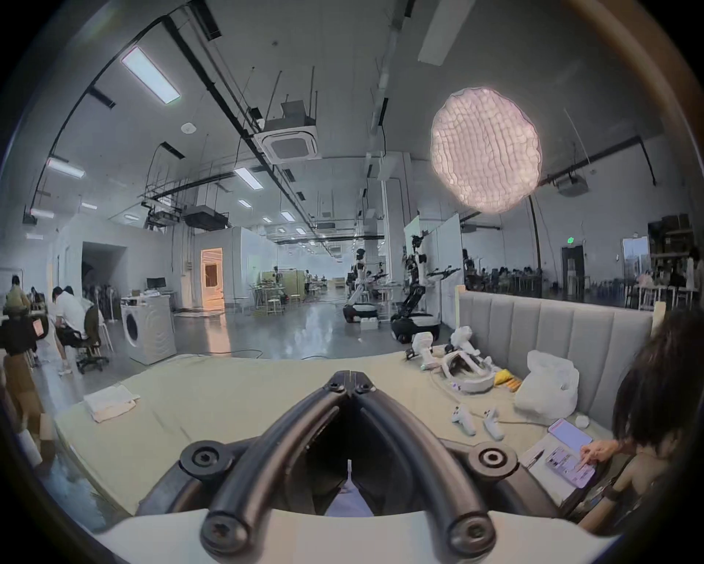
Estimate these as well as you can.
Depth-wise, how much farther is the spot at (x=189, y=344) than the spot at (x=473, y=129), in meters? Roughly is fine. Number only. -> 1.8
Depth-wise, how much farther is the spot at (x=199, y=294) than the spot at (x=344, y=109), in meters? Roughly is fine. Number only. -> 2.3
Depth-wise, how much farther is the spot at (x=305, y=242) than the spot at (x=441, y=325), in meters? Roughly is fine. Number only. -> 4.2
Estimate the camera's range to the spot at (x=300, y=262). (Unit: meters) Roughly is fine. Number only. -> 7.7
